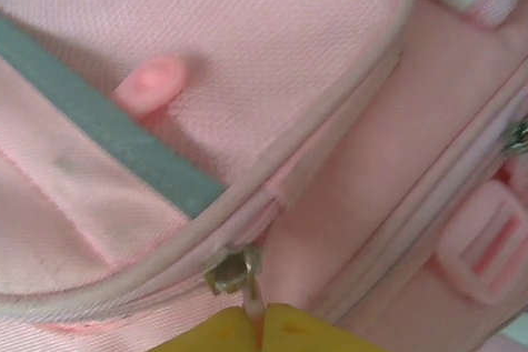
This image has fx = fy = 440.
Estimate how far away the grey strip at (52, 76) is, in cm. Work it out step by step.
Real size: about 1.2 cm
Edge pixels: (40, 93), (63, 63)
Apparent size = sqrt((63 - 40)^2 + (93 - 63)^2) = 38 px
Depth = focal length * real size / apparent size = 440 * 1.2 / 38 = 13.9 cm
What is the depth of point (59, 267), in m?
0.11
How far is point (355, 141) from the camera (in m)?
0.13
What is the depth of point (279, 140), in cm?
11.1
